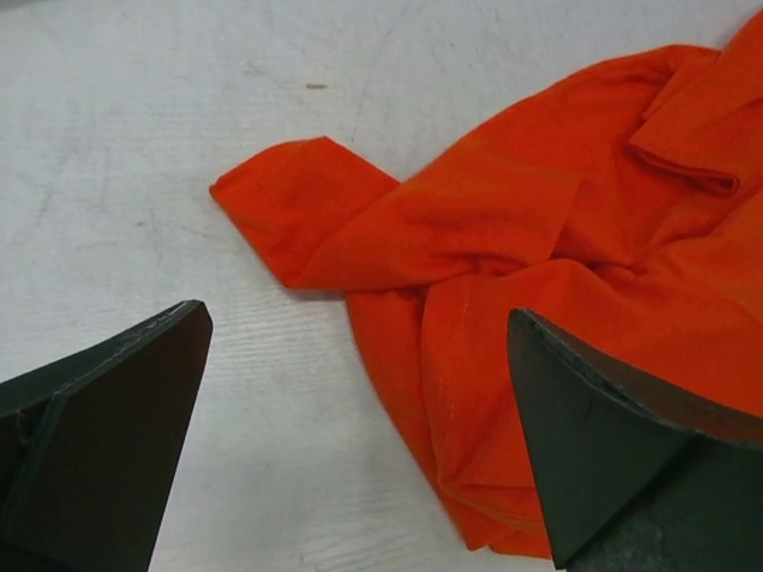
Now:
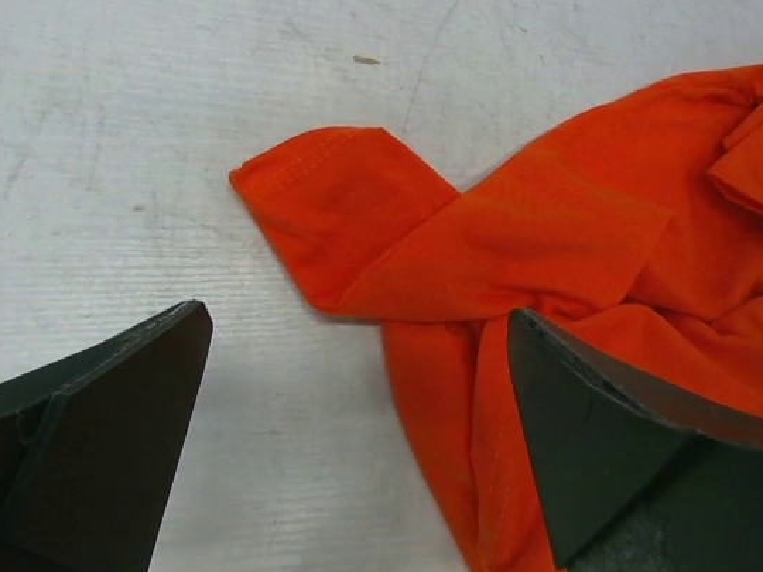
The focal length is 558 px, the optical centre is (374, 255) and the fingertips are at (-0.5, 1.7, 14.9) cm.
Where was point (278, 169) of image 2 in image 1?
[246, 180]
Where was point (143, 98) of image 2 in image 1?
[138, 137]
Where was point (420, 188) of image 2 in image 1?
[363, 182]
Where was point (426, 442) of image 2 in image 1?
[388, 389]
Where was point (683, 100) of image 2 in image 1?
[601, 84]
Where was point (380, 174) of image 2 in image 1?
[328, 174]
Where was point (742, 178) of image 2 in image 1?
[660, 144]
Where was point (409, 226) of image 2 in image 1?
[354, 213]
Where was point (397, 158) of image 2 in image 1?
[341, 160]
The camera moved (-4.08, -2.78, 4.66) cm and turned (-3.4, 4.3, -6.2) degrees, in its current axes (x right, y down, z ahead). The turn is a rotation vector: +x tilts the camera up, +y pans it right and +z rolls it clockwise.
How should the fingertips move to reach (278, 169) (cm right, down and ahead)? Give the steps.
Match in image 1: (246, 180)
Lens distortion: small
Without the rotation = (246, 180) rotated by (3.4, -4.3, 6.2) degrees = (211, 128)
Shift in x = 211 − 278 = -67 px
Pixels from centre = 211 − 374 = -163 px
Depth = (focal length × move right − pixels from centre × move ahead) ÷ shift = (558 × (-4.08) − (-163) × 4.66) ÷ (-67) = (-2276.64 − (-759.58)) ÷ (-67) = -1517.06 ÷ (-67) = 22.6 cm
Right of the camera = (x − centre x) × depth ÷ focal length = (278 − 374) × 22.6 ÷ 558 = -3.9 cm
Down from the camera = (y − centre y) × depth ÷ focal length = (169 − 255) × 22.6 ÷ 558 = -3.5 cm
Offset = (right, down, depth) − fingertips = (-3.9, -3.5, 22.6) − (-0.5, 1.7, 14.9) = (-3.4, -5.2, 7.7) cm
Would closing now pinch that exact spot? no
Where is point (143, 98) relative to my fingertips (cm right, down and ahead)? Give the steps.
Match in image 1: (138, 137)
Lens distortion: small
Without the rotation = (138, 137) rotated by (3.4, -4.3, 6.2) degrees = (100, 69)
Shift in x = 100 − 143 = -43 px
Pixels from centre = 100 − 374 = -274 px
Depth = (focal length × move right − pixels from centre × move ahead) ÷ shift = (558 × (-4.08) − (-274) × 4.66) ÷ (-43) = (-2276.64 − (-1276.84)) ÷ (-43) = -999.8 ÷ (-43) = 23.3 cm
Right of the camera = (x − centre x) × depth ÷ focal length = (143 − 374) × 23.3 ÷ 558 = -9.6 cm
Down from the camera = (y − centre y) × depth ÷ focal length = (98 − 255) × 23.3 ÷ 558 = -6.6 cm
Offset = (right, down, depth) − fingertips = (-9.6, -6.6, 23.3) − (-0.5, 1.7, 14.9) = (-9.1, -8.3, 8.4) cm
Would closing now pinch that exact spot? no
